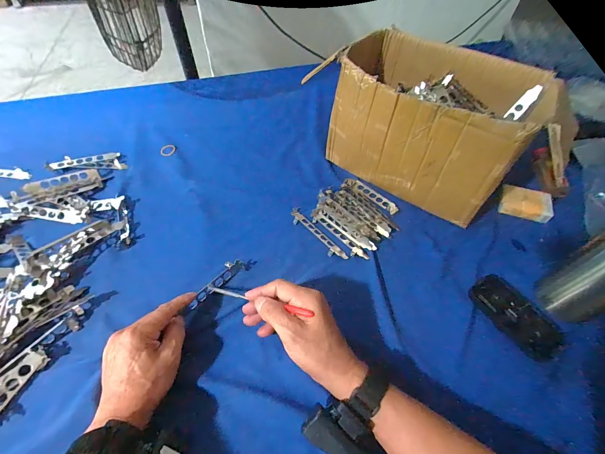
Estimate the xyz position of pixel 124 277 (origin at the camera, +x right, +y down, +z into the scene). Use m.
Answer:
(-0.264, 0.074, 0.437)

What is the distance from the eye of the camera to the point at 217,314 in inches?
15.59

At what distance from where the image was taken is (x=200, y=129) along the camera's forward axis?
2.241 feet

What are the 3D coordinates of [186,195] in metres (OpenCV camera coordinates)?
(-0.210, -0.057, 0.533)

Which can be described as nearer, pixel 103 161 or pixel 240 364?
pixel 240 364

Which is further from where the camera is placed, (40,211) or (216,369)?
(40,211)

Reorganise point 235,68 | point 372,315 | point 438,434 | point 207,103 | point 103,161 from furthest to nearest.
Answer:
point 235,68 → point 207,103 → point 103,161 → point 372,315 → point 438,434

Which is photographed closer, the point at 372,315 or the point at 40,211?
the point at 372,315

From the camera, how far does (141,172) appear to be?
0.572 meters

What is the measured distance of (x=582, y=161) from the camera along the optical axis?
0.585 meters

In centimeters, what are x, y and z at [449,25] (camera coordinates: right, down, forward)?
(56.4, -77.2, 113.2)

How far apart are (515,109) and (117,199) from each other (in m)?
0.683

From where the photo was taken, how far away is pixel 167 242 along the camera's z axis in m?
0.477

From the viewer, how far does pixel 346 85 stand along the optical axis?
0.454 meters

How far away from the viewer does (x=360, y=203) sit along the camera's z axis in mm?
522

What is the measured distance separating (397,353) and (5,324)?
493mm

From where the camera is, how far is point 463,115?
1.253 feet

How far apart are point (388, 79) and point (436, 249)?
354 mm

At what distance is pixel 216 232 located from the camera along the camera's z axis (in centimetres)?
48.8

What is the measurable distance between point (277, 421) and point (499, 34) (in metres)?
1.478

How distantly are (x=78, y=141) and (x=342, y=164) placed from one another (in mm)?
576

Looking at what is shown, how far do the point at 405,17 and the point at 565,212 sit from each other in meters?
0.981

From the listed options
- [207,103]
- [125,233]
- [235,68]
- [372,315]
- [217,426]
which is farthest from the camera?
[235,68]
